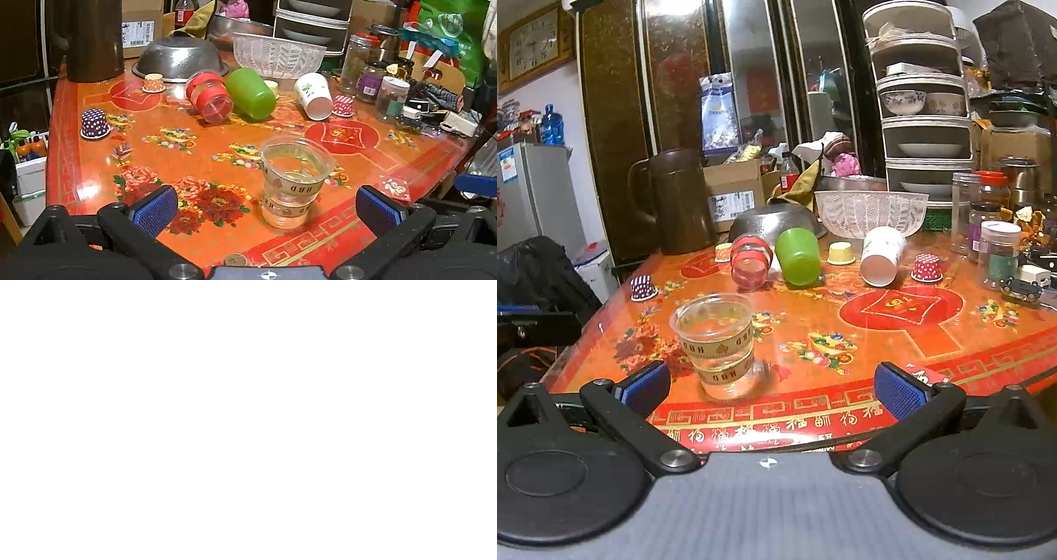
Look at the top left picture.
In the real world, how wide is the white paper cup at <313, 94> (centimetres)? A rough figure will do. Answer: 6 centimetres
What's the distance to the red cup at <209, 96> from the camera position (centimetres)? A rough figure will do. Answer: 44 centimetres
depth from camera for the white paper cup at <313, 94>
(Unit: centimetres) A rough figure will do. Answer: 51 centimetres
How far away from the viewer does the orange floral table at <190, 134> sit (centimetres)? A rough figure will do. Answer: 43 centimetres
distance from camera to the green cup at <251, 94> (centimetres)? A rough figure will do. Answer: 48 centimetres
